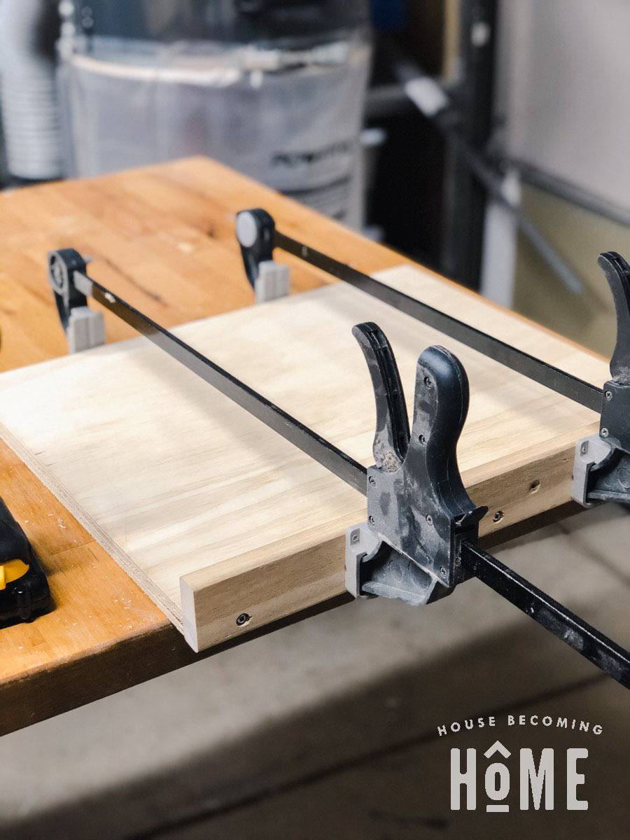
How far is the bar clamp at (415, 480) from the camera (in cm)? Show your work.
Endpoints: (425, 349), (416, 605)
Actual span: about 15.2 cm
Apparent span = sqrt((425 - 416)^2 + (605 - 349)^2) = 256 px
Focal length: about 980 px
Depth = focal length * actual span / apparent span = 980 * 15.2 / 256 = 58.2 cm
